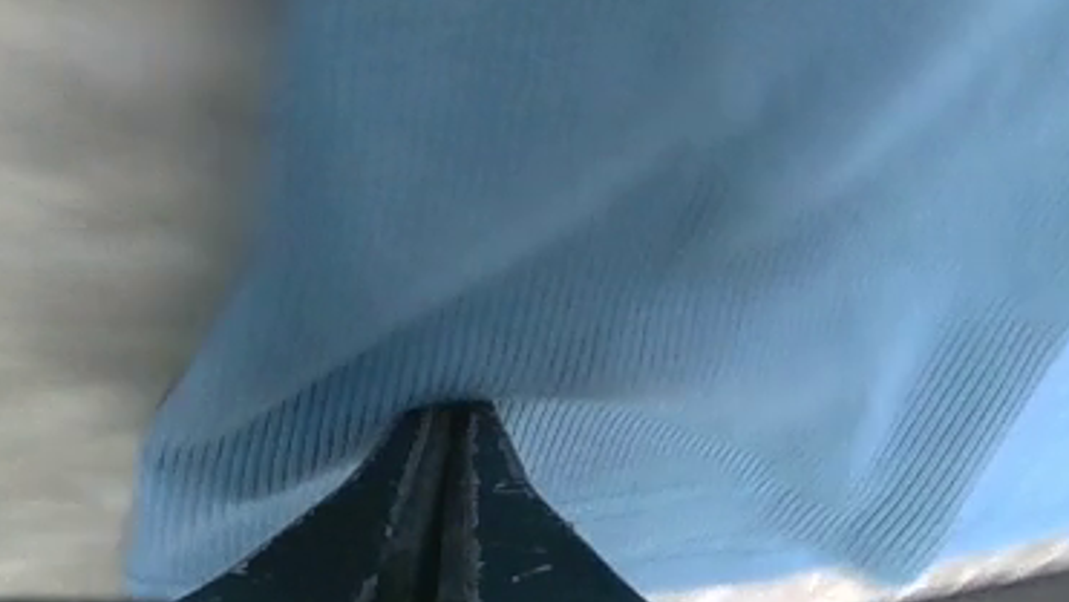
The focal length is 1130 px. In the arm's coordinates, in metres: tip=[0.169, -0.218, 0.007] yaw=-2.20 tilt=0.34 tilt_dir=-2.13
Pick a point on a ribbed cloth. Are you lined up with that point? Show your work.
Ribbed cloth: pixel (851, 84)
Spot straight below the gripper: (447, 400)
Error right in the picture ≈ 0.050 m
Error up in the picture ≈ 0.042 m
Picture right, in the arm's axes = (cos(yaw), sin(yaw)) = (cos(-2.20), sin(-2.20)) = (-0.589, -0.808)
Picture up, in the arm's axes = (-sin(yaw), cos(yaw)) = (0.808, -0.589)
Move = error right × picture right + error up × picture up = 0.050 × (-0.589, -0.808) + 0.042 × (0.808, -0.589) = (0.004, -0.065) m
New position = tip + move = (0.169, -0.218) + (0.004, -0.065) = (0.173, -0.283) m
Length of the move = √(0.004² + (-0.065)²) = 0.065 m
Lined up (within 0.02 m)? 0.065 ≥ 0.02, so no
